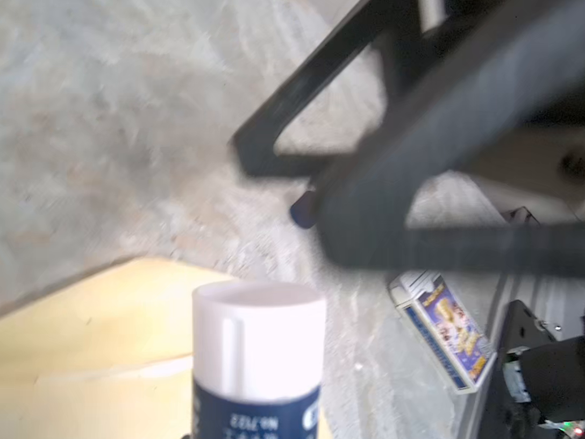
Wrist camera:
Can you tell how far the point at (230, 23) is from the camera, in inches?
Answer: 17.3
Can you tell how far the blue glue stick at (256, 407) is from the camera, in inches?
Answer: 2.2
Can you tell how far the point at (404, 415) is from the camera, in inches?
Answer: 11.7
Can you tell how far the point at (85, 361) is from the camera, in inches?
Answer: 7.2
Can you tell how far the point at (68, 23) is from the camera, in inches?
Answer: 11.9
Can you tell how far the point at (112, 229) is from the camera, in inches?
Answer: 9.1
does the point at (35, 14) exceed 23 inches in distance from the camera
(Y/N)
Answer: N.
